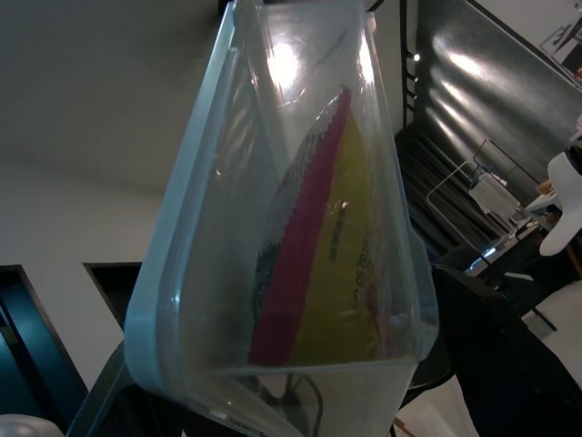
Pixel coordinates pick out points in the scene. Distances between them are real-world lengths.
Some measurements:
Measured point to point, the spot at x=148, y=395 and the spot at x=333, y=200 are 0.06 m apart.
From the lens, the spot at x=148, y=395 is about 0.07 m away.
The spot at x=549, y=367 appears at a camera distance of 0.07 m.
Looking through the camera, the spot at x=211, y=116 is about 0.09 m away.
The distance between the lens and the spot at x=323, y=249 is 0.09 m.
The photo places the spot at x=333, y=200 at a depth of 0.10 m.
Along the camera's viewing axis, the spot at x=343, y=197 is 0.10 m out.
